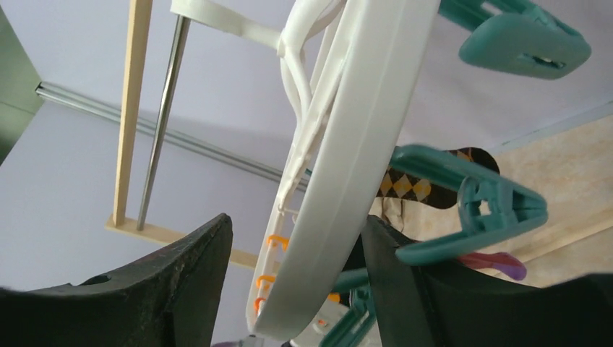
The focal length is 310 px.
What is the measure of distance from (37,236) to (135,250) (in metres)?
0.202

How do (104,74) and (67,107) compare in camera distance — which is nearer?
(104,74)

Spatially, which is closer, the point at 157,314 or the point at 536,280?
the point at 157,314

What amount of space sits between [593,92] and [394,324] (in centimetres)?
58.2

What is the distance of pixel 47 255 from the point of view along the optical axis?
69.1cm

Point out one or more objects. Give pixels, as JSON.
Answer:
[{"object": "hanger", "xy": [361, 108]}, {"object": "socks", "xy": [405, 186]}, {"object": "teal peg", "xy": [470, 210]}]

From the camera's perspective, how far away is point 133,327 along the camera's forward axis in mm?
57

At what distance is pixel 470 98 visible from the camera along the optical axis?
1.784 ft

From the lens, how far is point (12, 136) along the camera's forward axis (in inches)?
54.97

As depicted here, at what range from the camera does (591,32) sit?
397 mm

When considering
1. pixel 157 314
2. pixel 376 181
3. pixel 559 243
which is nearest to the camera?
pixel 157 314

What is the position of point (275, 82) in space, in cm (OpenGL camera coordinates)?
(-6.4, 18.8, -63.3)

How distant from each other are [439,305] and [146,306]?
2.33 inches

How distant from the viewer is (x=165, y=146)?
0.887 meters

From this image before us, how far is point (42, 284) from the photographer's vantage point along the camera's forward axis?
673 mm

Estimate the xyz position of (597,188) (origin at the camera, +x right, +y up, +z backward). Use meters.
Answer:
(0.409, -0.018, -0.435)

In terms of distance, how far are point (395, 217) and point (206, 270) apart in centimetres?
74.1

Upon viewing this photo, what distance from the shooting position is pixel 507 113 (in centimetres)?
55.2
